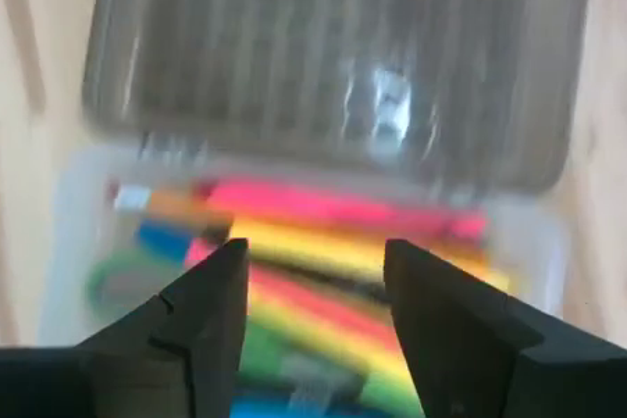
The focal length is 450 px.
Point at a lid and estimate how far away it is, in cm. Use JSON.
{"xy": [352, 49], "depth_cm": 23.6}
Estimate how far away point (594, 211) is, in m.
0.23
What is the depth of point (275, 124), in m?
0.23
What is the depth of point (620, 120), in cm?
23.7
